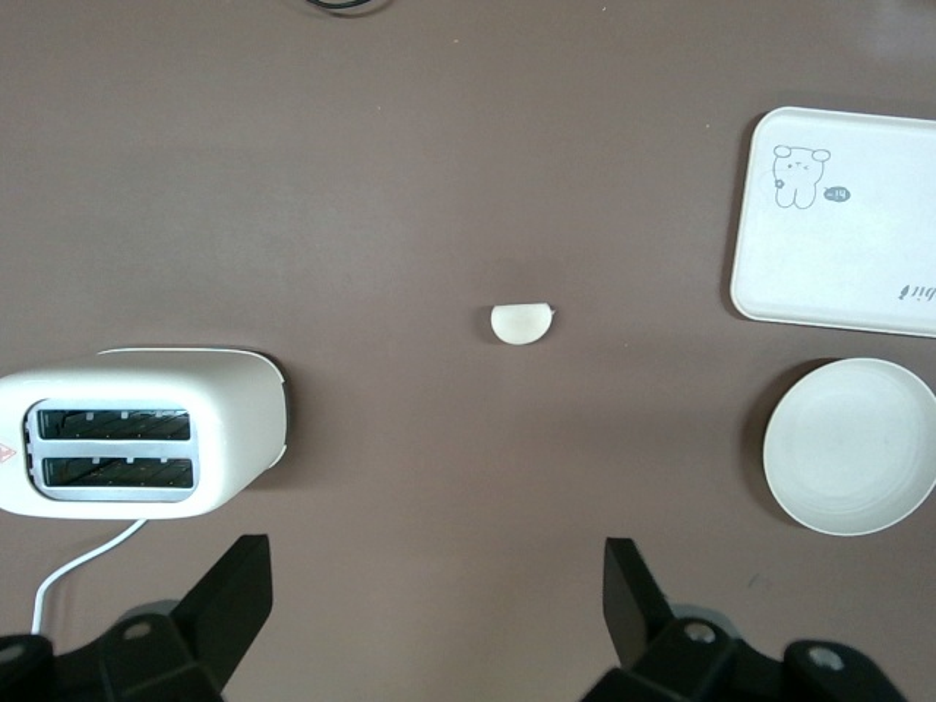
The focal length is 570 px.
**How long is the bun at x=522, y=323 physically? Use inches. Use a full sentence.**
The true length of the bun at x=522, y=323, not its pixel size, is 2.5 inches.

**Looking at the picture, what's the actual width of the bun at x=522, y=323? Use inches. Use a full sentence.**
Measured across, the bun at x=522, y=323 comes to 1.7 inches.

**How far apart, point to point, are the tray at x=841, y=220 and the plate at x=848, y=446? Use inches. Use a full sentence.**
The vector from the tray at x=841, y=220 to the plate at x=848, y=446 has a length of 9.9 inches.

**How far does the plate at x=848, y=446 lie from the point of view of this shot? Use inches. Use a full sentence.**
The depth of the plate at x=848, y=446 is 24.9 inches.

